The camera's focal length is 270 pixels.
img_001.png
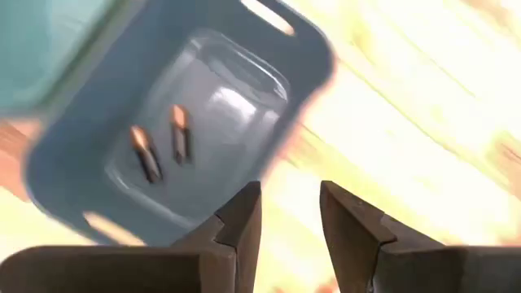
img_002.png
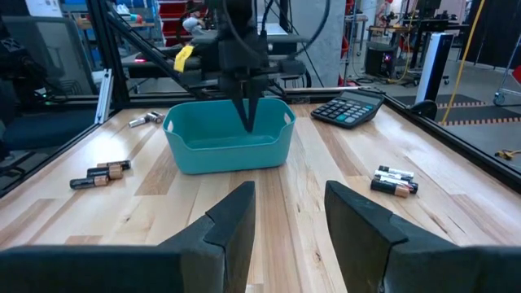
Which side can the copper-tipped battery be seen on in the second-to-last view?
Left
